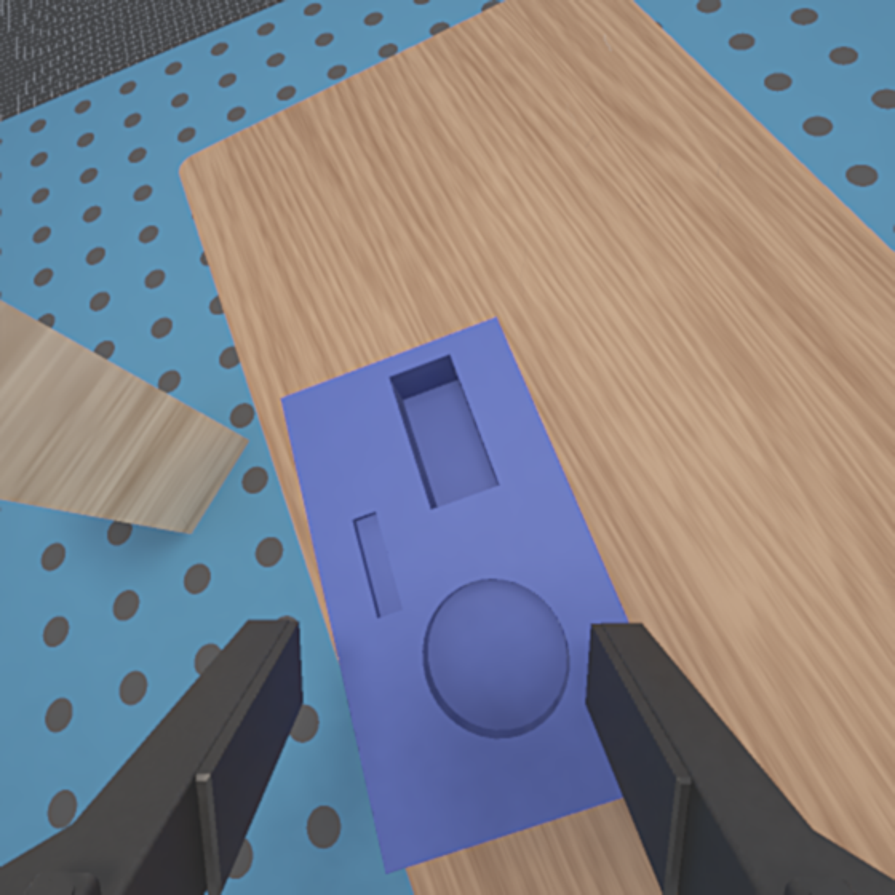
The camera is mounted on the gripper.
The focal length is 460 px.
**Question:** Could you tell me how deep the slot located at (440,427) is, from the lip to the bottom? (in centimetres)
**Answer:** Approx. 2.2 cm

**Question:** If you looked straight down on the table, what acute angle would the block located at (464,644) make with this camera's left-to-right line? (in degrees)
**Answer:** Approx. 72 deg

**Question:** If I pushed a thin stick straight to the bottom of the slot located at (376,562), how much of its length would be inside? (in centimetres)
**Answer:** Approx. 0.4 cm

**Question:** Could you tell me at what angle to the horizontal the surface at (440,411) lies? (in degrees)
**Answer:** Approx. 0 deg

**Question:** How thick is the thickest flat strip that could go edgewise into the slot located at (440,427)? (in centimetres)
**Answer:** Approx. 2.4 cm

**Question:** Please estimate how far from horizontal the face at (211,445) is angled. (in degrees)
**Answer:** Approx. 90 deg

